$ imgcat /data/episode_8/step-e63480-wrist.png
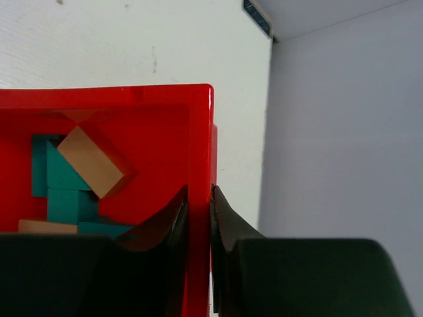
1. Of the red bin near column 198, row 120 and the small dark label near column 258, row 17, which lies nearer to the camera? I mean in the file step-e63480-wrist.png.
The red bin
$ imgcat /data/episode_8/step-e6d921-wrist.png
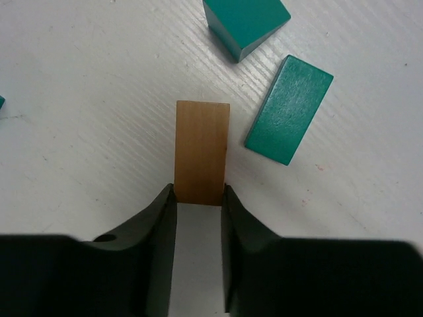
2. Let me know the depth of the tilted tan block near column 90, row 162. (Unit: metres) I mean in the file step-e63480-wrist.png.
Around 0.175 m
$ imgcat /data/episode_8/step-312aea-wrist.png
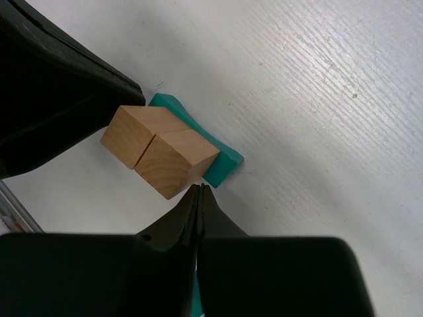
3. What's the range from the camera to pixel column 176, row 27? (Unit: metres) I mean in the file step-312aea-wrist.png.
Around 0.192 m
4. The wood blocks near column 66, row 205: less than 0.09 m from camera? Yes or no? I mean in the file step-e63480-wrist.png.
No
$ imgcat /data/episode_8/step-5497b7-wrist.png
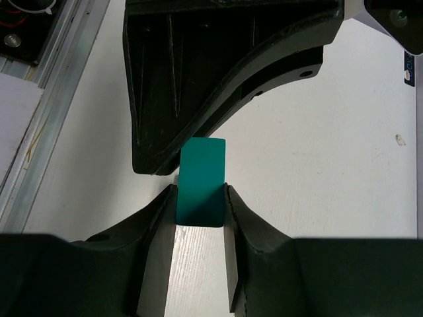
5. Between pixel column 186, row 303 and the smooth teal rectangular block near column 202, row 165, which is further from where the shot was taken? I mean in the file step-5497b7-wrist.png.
Pixel column 186, row 303
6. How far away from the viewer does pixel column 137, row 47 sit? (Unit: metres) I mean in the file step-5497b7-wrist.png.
Around 0.131 m
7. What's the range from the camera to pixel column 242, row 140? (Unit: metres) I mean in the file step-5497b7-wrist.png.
Around 0.453 m
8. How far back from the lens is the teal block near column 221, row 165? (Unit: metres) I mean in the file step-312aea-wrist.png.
Around 0.173 m
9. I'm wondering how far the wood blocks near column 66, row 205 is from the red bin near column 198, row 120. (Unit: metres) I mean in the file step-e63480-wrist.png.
Around 0.125 m
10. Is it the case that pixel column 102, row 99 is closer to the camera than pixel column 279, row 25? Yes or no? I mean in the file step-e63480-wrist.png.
Yes
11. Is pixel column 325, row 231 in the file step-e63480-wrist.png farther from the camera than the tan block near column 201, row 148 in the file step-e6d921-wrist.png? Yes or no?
Yes
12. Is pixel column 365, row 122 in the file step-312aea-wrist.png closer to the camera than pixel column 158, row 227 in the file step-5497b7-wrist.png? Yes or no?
No
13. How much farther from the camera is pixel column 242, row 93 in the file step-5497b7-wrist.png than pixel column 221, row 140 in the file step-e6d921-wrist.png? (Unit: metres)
0.036 m
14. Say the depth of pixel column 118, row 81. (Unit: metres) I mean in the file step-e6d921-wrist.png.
Around 0.141 m
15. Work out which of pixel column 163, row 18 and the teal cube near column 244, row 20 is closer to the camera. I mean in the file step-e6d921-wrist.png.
The teal cube near column 244, row 20
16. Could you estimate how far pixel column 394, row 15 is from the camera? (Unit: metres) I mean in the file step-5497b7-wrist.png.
Around 0.129 m
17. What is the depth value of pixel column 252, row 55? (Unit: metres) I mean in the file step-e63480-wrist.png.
Around 0.495 m
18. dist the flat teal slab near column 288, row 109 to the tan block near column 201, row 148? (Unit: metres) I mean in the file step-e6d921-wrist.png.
Around 0.048 m
